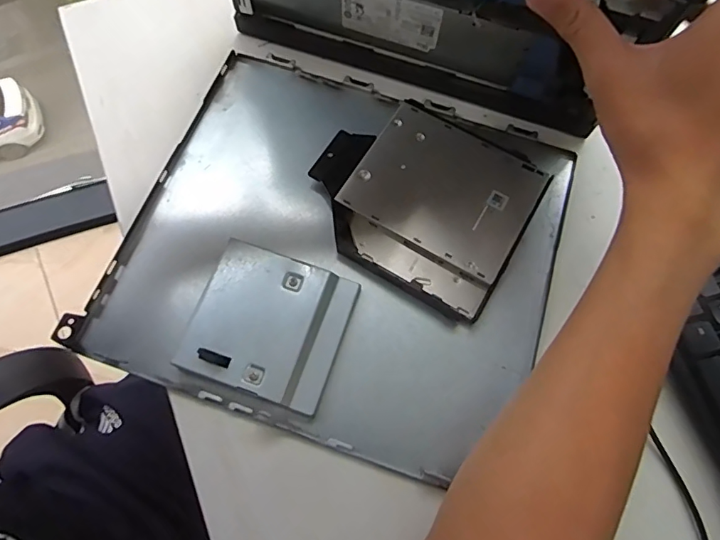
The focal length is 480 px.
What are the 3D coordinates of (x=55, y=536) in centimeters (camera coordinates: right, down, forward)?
(-27.5, 24.1, 43.6)

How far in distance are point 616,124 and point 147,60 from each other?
0.37 meters

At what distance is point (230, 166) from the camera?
14.63 inches

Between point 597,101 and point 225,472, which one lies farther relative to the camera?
point 225,472

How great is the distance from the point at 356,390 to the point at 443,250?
11.3 centimetres

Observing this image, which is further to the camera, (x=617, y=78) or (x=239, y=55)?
(x=239, y=55)

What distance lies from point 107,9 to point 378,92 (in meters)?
0.25

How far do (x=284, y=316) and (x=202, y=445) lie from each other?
95 mm

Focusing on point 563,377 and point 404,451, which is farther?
point 404,451

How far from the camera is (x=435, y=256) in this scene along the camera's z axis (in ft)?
1.10

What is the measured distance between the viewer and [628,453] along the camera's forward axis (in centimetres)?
21.5

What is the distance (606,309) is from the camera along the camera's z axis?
8.98 inches

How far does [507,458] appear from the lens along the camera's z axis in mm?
229

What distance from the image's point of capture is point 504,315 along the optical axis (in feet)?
1.10

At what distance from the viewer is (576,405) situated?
0.22 metres

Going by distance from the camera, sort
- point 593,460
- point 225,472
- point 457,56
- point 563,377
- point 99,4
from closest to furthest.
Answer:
point 593,460, point 563,377, point 225,472, point 457,56, point 99,4

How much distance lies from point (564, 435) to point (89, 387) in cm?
52.7

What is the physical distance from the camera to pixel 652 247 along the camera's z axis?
0.22 metres

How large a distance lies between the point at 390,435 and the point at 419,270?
0.367 ft

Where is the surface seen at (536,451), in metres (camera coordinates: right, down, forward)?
(0.081, 0.083, 0.220)

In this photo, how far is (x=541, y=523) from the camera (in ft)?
0.66

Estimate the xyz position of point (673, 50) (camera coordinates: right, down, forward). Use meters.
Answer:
(0.148, -0.104, 0.223)

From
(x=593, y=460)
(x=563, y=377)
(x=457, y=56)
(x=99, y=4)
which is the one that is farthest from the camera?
(x=99, y=4)
